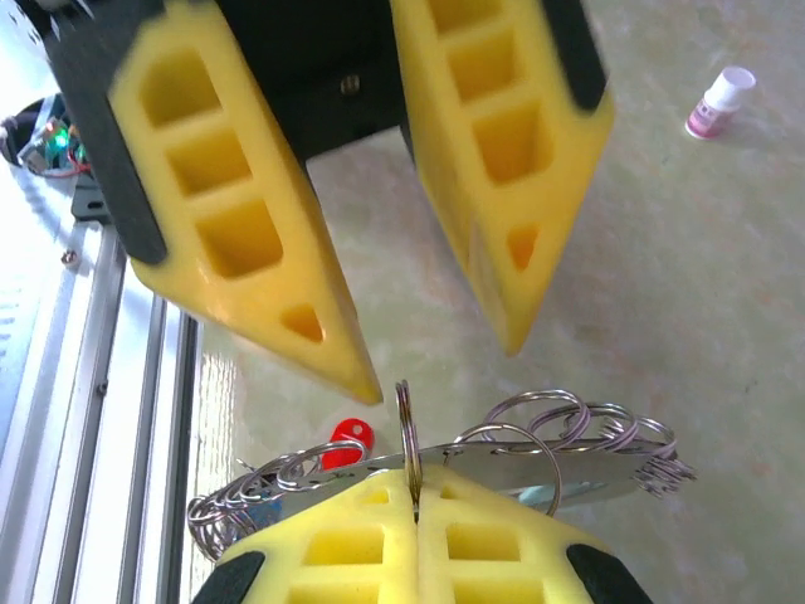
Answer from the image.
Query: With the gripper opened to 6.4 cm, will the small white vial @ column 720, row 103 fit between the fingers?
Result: Yes.
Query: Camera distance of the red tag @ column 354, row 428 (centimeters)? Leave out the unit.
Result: 27.3
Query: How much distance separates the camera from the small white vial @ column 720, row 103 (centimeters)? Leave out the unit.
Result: 37.7
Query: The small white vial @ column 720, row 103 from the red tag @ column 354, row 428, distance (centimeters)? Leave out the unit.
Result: 36.9
